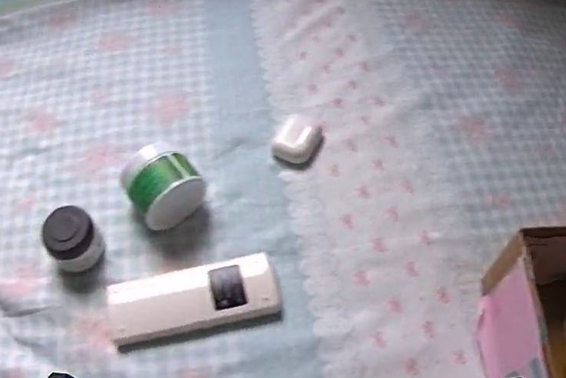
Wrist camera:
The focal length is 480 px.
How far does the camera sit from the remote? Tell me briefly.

The picture puts the remote at a depth of 0.412m.

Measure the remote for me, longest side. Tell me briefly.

The estimate for the length of the remote is 0.157m.

